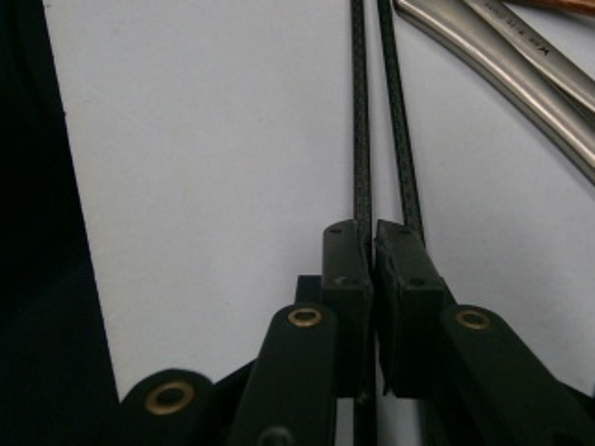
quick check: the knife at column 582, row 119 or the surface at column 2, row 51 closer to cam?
The knife at column 582, row 119, it seems.
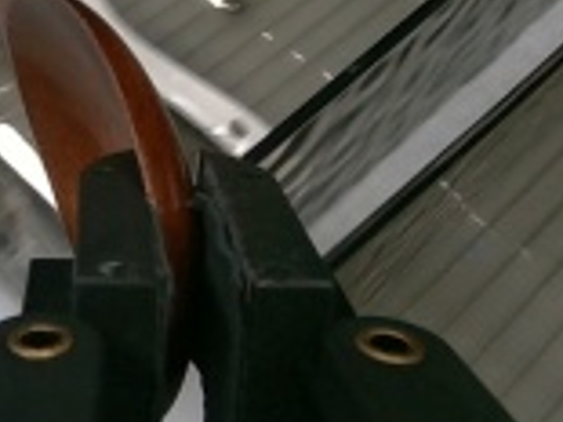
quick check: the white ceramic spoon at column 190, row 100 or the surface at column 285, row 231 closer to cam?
The surface at column 285, row 231, it seems.
